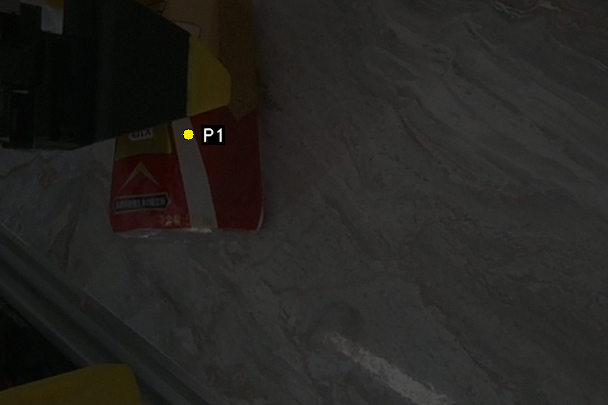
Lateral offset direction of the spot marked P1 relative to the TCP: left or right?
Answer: left
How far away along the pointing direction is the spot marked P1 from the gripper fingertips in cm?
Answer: approx. 17.5 centimeters
